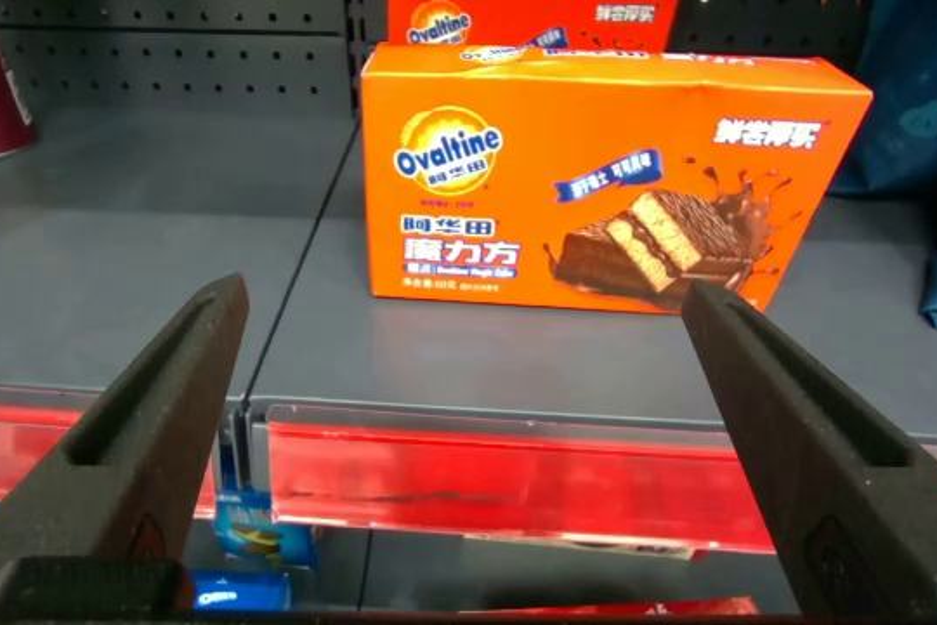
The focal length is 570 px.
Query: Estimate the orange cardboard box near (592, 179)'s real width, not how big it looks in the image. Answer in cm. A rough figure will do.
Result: I'd say 11 cm.
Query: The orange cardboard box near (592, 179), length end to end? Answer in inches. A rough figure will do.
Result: around 7 in
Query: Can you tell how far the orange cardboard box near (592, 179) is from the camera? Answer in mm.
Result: That's 237 mm.
